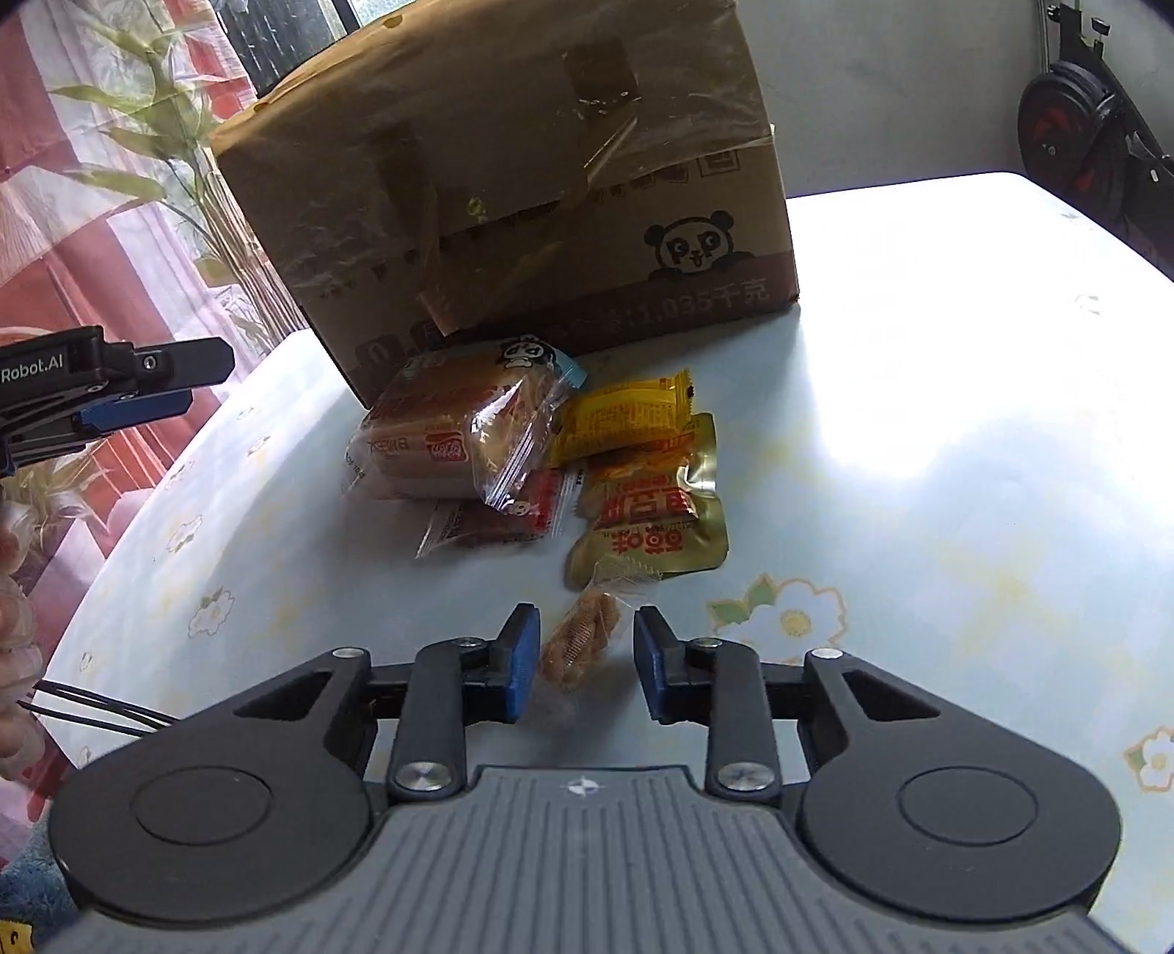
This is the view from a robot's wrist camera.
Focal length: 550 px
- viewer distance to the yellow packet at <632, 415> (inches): 9
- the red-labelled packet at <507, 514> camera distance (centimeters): 23
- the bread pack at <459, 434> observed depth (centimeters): 22
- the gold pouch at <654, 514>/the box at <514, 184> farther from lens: box
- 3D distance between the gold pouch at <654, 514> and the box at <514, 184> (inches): 7
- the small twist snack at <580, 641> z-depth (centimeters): 16
